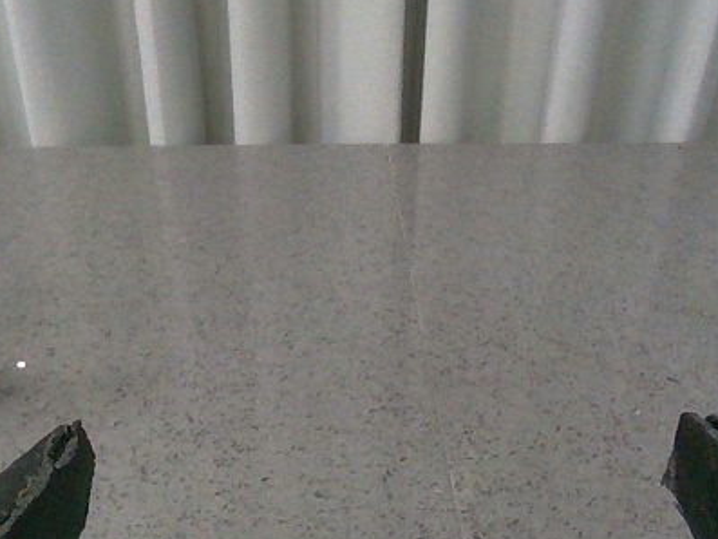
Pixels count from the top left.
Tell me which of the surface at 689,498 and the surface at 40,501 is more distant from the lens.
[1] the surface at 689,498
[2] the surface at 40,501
1
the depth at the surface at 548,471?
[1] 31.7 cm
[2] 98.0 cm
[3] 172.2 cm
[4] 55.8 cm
1
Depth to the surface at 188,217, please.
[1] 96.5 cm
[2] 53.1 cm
2
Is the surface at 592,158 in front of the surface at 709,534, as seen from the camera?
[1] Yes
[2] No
2
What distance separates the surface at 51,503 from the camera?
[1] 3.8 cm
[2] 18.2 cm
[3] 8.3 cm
3
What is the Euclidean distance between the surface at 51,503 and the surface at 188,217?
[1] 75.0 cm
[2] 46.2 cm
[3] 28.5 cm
2
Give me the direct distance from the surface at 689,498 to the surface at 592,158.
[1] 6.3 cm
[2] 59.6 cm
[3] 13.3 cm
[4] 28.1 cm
2
